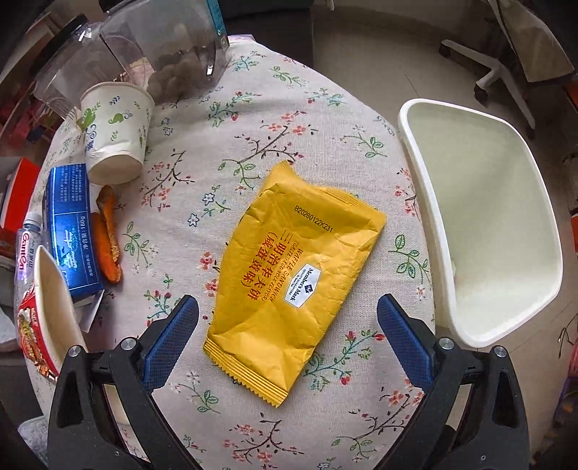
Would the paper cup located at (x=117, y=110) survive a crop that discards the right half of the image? Yes.
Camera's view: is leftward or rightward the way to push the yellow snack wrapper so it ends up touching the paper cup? Leftward.
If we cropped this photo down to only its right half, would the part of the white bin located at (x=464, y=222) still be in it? Yes.
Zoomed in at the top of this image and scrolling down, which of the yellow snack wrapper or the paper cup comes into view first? The paper cup.
